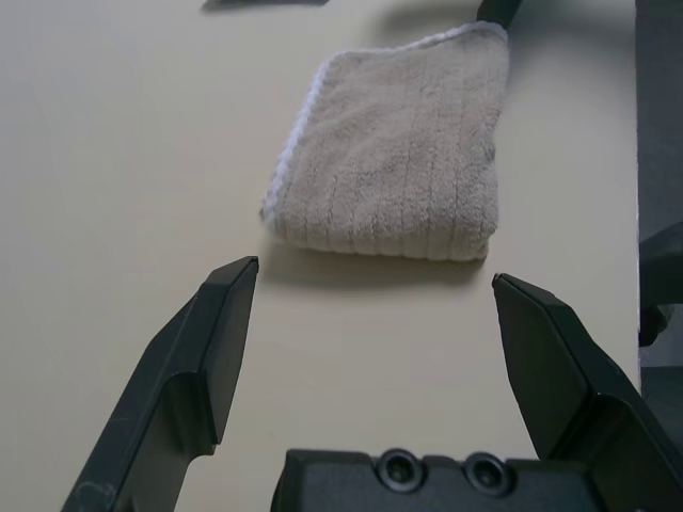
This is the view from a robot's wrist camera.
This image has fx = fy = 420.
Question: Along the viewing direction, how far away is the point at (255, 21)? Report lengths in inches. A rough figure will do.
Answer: 17 inches

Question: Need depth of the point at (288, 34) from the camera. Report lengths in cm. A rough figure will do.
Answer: 40 centimeters

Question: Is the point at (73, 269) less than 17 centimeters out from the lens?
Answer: No

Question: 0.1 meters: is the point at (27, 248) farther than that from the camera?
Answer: Yes

